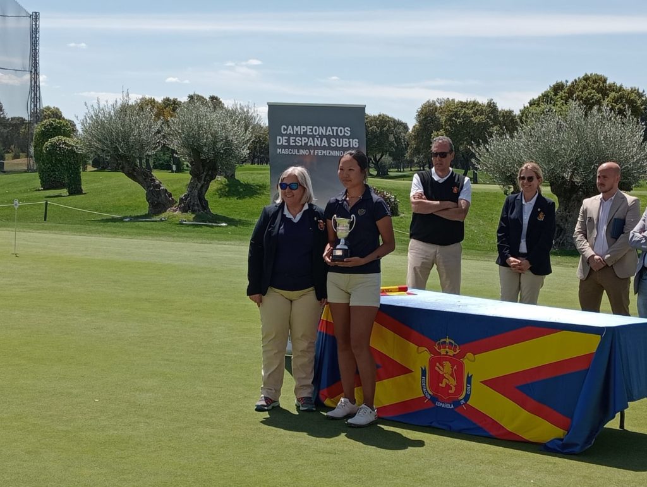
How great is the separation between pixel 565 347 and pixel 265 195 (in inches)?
1598

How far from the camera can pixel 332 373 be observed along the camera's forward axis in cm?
712

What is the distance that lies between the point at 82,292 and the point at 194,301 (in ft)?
6.54

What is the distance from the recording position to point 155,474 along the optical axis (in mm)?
5098

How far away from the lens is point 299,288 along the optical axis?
22.4 ft

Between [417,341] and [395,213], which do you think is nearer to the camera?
[417,341]

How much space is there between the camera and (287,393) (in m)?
7.54

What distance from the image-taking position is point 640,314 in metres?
7.48

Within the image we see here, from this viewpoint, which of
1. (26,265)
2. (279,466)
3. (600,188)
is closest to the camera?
(279,466)

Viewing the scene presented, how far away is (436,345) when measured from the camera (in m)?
6.42

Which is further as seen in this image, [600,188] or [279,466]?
[600,188]

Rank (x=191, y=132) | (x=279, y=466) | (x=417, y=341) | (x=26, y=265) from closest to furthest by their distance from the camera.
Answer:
(x=279, y=466)
(x=417, y=341)
(x=26, y=265)
(x=191, y=132)

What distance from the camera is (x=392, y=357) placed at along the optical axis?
6727 millimetres

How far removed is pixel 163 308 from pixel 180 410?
5.40 m

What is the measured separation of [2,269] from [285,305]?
10788mm

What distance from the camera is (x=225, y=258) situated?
19.6 meters

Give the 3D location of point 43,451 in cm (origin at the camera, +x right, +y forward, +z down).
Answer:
(-193, 548, 143)

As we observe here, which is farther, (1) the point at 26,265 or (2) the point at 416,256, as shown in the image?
(1) the point at 26,265

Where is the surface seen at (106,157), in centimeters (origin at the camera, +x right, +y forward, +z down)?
(-1063, 3897, -421)

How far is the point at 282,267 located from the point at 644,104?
69.2 meters

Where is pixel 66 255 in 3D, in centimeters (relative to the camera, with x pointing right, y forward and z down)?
(-605, 1870, 28)

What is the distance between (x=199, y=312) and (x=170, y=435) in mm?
5813

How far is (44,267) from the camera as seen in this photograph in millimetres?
16359
